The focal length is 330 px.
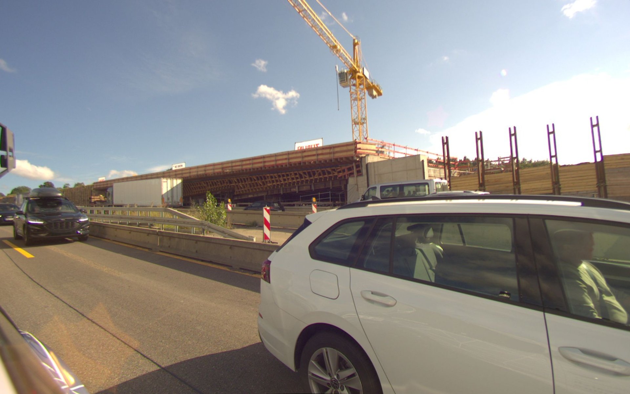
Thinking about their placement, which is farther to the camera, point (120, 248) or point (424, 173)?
point (424, 173)

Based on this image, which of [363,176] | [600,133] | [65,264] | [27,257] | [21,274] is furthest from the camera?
[363,176]

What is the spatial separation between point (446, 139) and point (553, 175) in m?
6.69

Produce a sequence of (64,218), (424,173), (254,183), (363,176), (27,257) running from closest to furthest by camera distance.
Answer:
(27,257) → (64,218) → (424,173) → (363,176) → (254,183)

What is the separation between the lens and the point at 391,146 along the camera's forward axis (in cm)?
3157

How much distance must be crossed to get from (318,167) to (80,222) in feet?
71.9

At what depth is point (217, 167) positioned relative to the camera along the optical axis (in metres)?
39.8

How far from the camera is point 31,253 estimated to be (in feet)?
32.4

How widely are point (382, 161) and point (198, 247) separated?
76.3 ft

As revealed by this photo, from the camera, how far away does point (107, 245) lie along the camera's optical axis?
11.6 metres

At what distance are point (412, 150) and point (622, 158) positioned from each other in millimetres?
17504

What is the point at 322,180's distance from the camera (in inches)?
1275

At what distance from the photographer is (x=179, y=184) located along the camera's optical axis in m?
37.6

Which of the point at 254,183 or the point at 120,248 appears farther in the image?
the point at 254,183

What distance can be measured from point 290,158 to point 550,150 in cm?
2058

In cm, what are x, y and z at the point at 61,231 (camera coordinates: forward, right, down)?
(1188, -902, 126)

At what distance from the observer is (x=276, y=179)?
3639cm

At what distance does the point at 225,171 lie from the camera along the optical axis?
38.6 meters

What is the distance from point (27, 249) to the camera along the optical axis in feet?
35.5

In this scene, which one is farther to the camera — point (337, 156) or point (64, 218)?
point (337, 156)

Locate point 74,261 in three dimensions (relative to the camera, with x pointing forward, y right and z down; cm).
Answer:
(850, -610, 165)

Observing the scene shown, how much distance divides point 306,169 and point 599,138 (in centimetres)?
2189

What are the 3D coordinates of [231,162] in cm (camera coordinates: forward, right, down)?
(3808, -914, -380)
